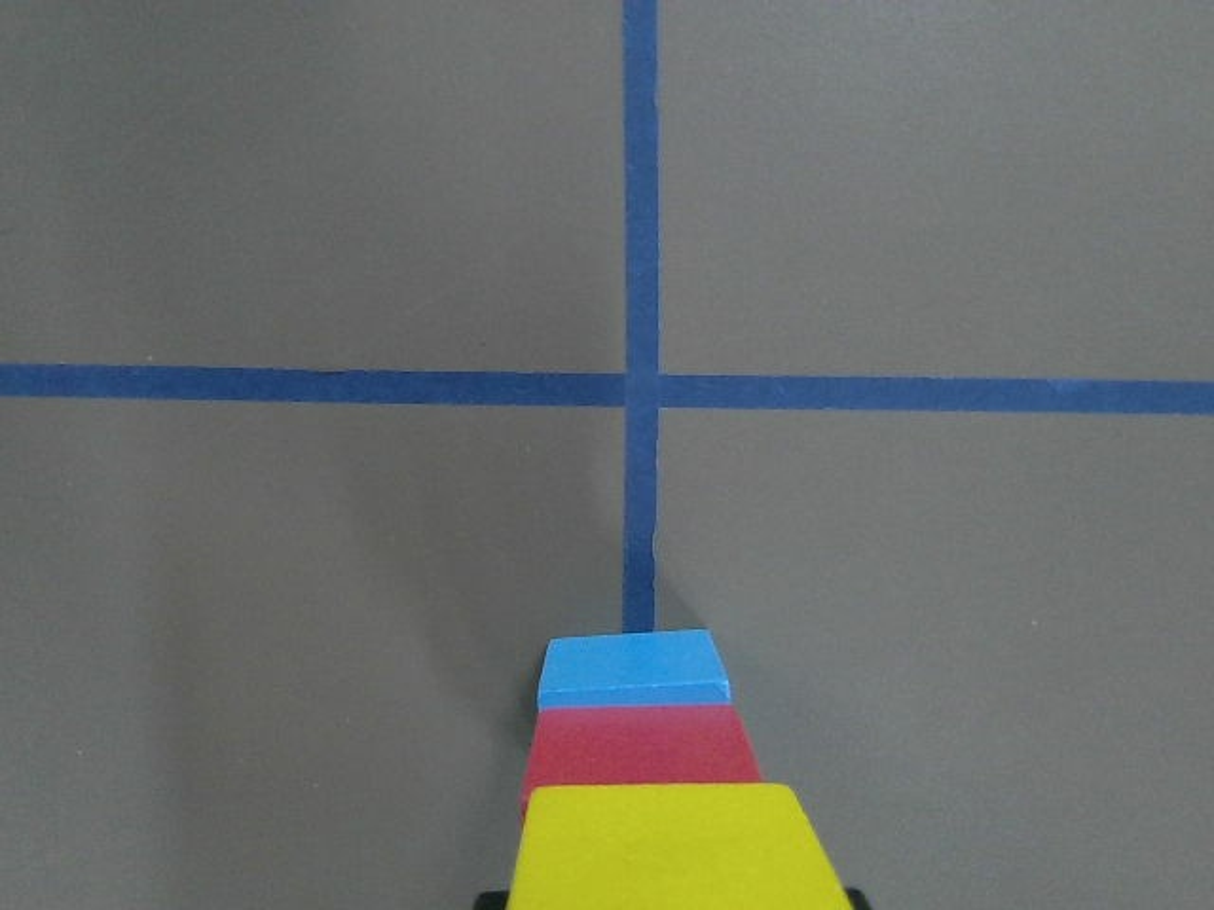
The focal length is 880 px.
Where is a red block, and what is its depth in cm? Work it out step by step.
Pixel: (672, 744)
Edges: (529, 762), (743, 732)
Size in the image = √((743 - 529)² + (762 - 732)²) = 216 px
Physical size ≈ 4.9 cm
Depth = focal length · physical size / size in the image = 880 · 4.9 / 216 = 20.0 cm
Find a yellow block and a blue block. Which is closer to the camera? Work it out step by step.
Yellow block: pixel (651, 844), depth ≈ 14.5 cm
Blue block: pixel (642, 668), depth ≈ 23.4 cm
Depths: 14.5 < 23.4
Closer to the camera: yellow block
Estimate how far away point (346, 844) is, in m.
0.275
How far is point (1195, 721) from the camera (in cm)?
26.7
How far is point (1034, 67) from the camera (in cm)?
25.0
